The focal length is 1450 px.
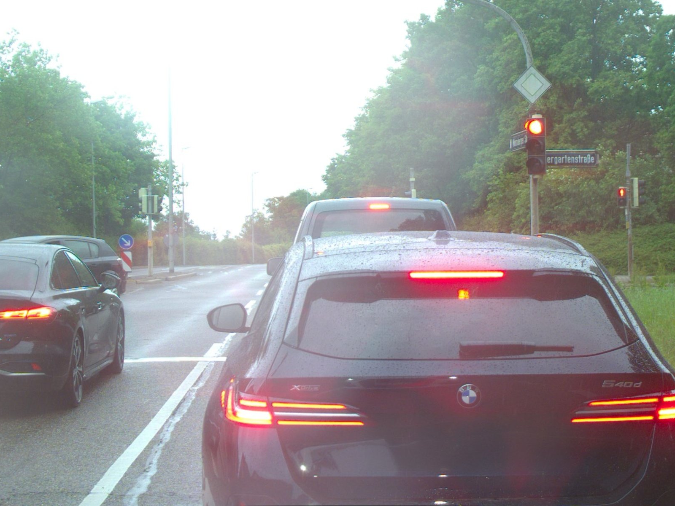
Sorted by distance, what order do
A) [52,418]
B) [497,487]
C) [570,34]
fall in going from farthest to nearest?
[570,34], [52,418], [497,487]

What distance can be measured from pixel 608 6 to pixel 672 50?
7776 millimetres

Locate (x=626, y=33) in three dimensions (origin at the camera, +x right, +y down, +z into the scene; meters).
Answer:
(11.85, -8.97, 59.23)

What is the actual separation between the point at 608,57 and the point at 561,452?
193 ft

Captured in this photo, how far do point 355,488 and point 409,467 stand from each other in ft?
0.64

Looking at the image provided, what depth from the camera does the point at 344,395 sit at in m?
4.84

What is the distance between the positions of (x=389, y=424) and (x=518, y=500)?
1.62ft

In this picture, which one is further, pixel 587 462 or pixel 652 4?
pixel 652 4

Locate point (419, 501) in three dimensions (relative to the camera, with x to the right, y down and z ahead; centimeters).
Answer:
(27, 82, 478)

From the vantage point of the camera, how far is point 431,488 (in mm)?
4752

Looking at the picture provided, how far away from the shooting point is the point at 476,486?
4.80 m

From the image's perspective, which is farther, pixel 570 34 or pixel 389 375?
pixel 570 34

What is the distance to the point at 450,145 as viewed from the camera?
65537 mm

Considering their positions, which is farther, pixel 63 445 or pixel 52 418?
pixel 52 418

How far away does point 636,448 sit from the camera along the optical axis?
4.89 meters

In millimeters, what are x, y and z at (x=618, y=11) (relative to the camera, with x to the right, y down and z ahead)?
(11670, -9965, 59825)

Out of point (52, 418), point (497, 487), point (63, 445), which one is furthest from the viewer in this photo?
point (52, 418)

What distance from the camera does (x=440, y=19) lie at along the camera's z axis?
228ft

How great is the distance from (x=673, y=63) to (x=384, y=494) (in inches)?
2013

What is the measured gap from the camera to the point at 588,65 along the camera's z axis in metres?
59.2

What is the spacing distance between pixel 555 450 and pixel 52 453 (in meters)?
6.13

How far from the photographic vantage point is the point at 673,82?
53500 mm

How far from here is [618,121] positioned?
196ft
